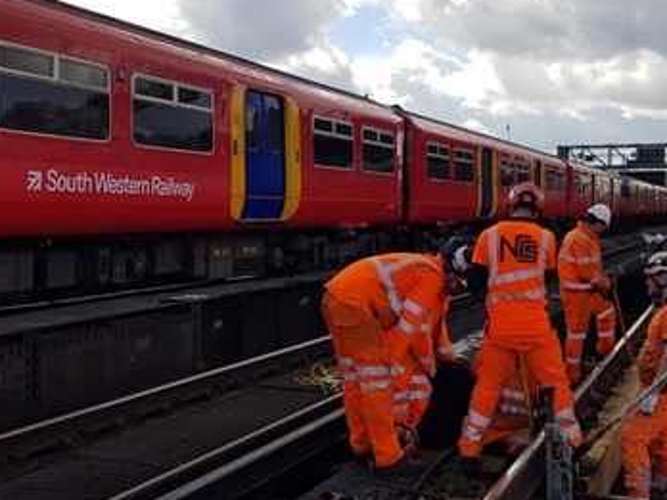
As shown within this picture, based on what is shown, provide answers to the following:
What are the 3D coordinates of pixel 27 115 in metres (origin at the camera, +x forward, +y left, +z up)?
(7.85, 2.59, 1.15)

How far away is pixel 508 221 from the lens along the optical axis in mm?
5833

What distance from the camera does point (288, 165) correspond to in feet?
38.3

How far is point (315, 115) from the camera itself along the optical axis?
486 inches

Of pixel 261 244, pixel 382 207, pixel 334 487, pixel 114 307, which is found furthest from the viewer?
pixel 382 207

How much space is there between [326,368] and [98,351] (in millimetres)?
2263

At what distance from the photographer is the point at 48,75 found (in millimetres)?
8062

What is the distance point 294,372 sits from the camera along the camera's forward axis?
8731 millimetres

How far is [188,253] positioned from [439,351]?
5.31 meters

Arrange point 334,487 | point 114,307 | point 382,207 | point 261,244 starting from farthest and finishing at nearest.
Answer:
point 382,207, point 261,244, point 114,307, point 334,487

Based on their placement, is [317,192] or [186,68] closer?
[186,68]

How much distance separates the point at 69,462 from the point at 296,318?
17.0 ft

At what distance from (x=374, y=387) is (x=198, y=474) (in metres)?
1.22

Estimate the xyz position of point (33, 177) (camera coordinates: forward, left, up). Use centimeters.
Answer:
(790, 256, 63)

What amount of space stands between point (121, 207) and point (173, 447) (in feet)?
11.3

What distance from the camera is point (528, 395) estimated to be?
225 inches

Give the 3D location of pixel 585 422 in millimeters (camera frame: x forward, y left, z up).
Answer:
(6862, -2035, -1398)

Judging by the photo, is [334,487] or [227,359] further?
[227,359]

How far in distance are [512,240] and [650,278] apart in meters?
1.03

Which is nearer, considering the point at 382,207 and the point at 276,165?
the point at 276,165

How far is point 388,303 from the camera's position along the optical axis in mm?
5517

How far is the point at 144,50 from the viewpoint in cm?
926

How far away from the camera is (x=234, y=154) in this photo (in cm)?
1054
